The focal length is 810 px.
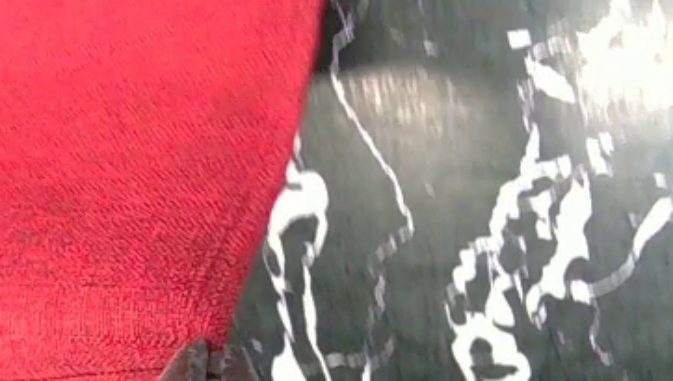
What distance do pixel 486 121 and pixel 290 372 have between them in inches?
4.79

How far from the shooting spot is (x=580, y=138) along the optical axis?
255 millimetres

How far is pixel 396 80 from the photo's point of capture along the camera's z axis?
0.258 meters

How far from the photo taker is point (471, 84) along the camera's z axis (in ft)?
0.834

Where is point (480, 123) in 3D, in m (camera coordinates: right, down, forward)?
(0.044, -0.020, 0.259)

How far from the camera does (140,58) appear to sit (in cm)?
24.9

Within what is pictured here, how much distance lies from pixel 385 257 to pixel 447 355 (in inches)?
1.76

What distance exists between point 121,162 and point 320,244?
0.246 feet

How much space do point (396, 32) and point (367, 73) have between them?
0.61 inches

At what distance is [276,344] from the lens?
0.304m

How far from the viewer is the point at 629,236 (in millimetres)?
264

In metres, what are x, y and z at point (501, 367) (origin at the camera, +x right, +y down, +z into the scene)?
(0.058, 0.063, 0.291)

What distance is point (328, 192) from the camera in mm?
276

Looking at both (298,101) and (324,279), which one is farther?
(324,279)

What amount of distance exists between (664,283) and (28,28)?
218 mm

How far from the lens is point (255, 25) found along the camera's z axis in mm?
245

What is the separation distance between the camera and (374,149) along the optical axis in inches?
10.52

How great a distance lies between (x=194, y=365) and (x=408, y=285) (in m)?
0.165

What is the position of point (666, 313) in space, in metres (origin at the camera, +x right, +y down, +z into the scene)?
(0.107, 0.041, 0.272)

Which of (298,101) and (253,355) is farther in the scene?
(253,355)
